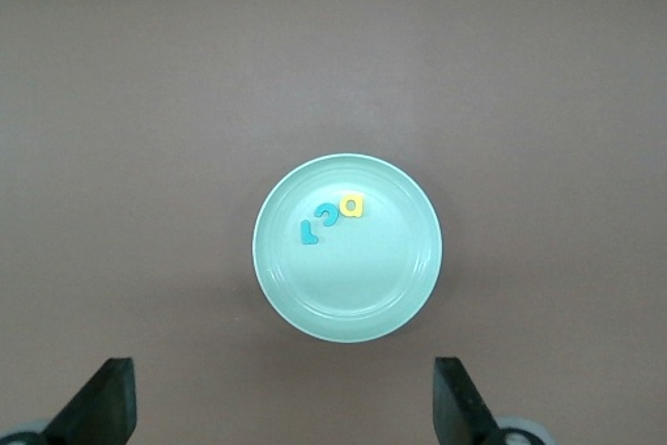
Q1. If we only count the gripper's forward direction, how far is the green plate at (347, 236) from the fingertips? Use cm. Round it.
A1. 38 centimeters

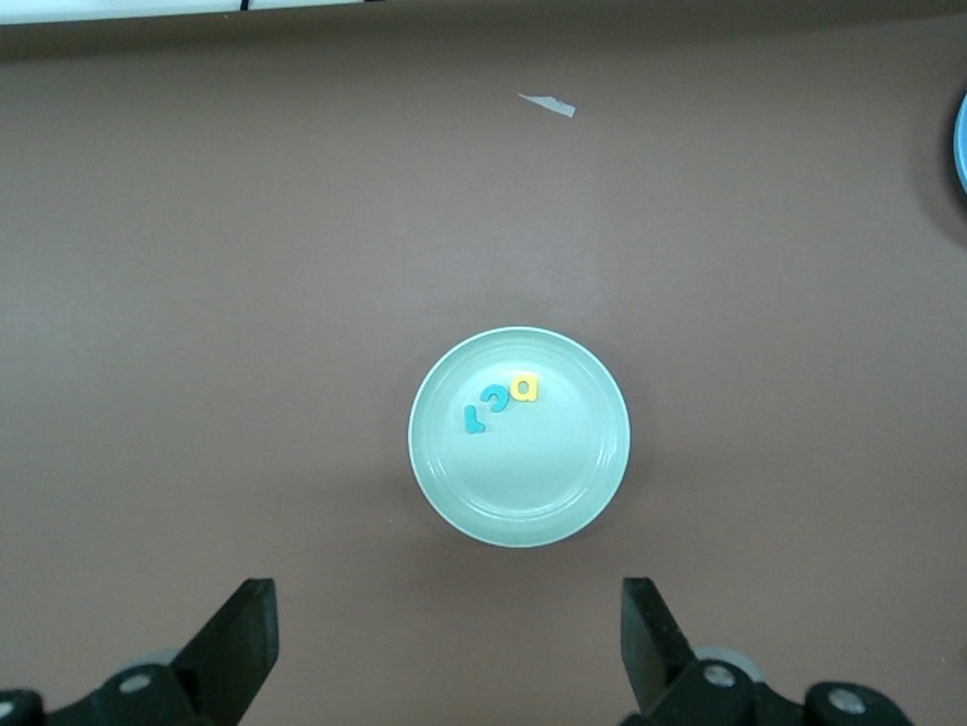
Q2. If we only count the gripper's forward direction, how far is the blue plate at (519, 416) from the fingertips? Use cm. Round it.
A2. 38 centimeters

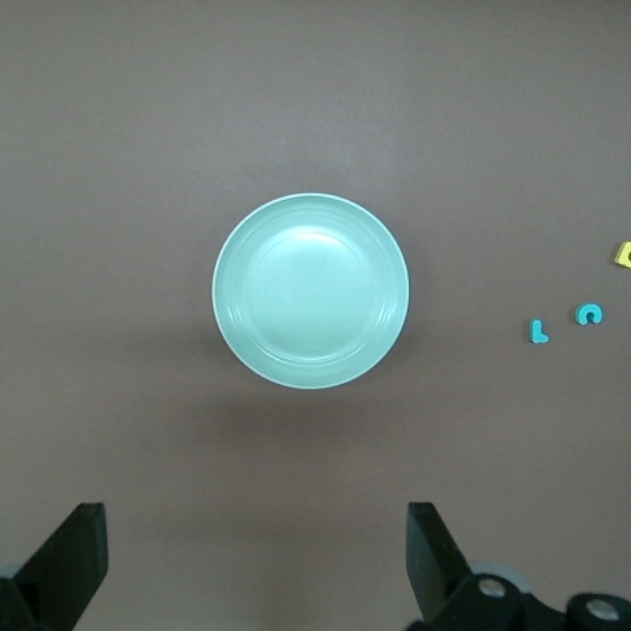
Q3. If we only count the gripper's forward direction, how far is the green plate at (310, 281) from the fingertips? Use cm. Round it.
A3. 37 centimeters

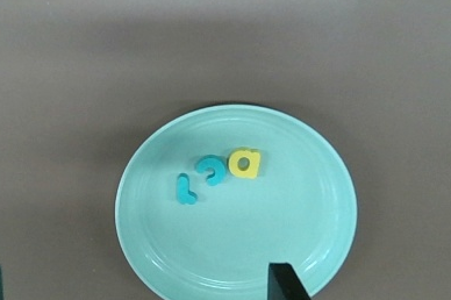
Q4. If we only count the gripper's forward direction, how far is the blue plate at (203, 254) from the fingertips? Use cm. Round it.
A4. 23 centimeters

